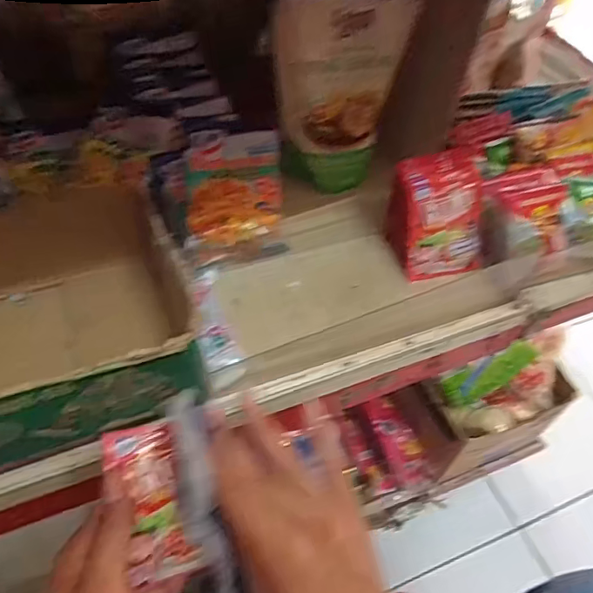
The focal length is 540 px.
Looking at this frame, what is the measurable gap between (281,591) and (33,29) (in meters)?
0.571

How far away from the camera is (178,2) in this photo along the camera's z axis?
61.9 centimetres

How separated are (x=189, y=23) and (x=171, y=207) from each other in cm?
25.0

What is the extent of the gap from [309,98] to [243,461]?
0.357 m

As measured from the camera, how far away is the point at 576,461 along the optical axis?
1004 mm

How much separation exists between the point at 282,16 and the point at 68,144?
246mm

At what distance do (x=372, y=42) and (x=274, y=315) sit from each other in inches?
10.47

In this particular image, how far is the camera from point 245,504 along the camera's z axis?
0.984ft

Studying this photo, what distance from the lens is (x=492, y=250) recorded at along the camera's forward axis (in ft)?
1.732

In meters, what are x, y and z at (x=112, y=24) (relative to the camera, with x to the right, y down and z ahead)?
(-0.198, -0.292, 0.591)

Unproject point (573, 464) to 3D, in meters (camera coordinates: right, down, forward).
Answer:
(0.519, 0.315, 1.013)

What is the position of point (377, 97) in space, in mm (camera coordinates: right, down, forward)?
(80, -196, 539)

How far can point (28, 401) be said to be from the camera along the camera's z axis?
1.102 ft

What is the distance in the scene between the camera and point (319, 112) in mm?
532

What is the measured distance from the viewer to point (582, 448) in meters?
1.019

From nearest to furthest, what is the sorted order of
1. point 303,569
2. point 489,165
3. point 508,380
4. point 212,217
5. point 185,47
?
1. point 303,569
2. point 212,217
3. point 489,165
4. point 185,47
5. point 508,380

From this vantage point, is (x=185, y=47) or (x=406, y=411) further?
(x=406, y=411)

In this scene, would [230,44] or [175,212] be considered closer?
[175,212]

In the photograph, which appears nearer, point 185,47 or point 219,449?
point 219,449

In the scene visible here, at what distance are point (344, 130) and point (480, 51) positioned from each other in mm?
195

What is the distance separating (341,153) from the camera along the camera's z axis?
561 millimetres

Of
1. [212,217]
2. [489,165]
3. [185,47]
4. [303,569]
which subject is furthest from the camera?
[185,47]

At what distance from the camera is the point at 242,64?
666 mm
